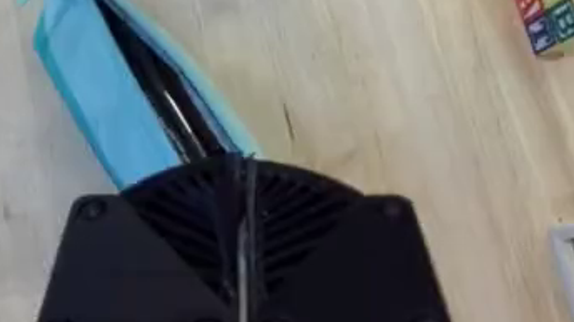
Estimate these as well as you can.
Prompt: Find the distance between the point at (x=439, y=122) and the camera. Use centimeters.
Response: Around 50.0cm.

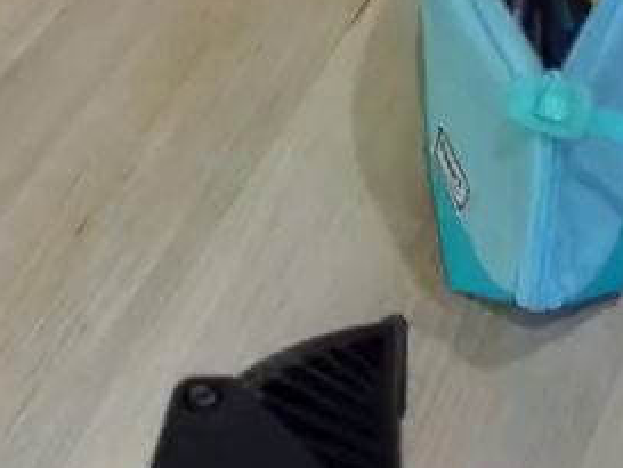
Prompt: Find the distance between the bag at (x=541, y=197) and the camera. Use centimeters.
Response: Around 28.1cm.

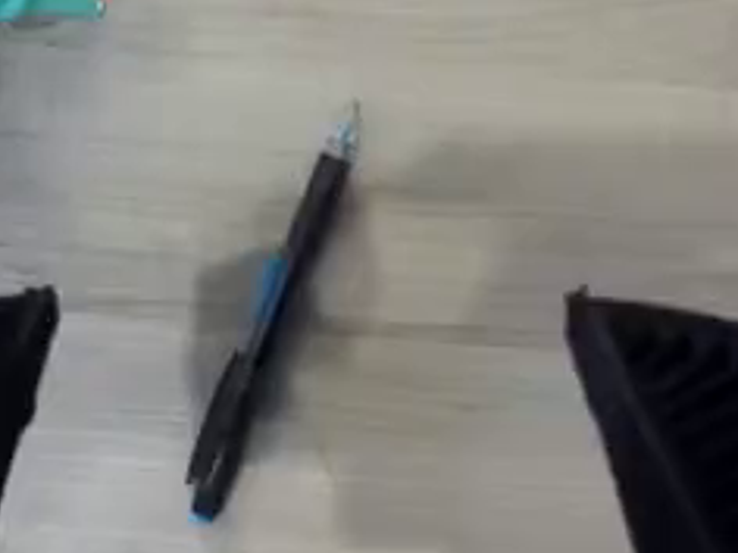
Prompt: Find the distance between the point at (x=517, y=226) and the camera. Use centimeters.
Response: Around 38.8cm.

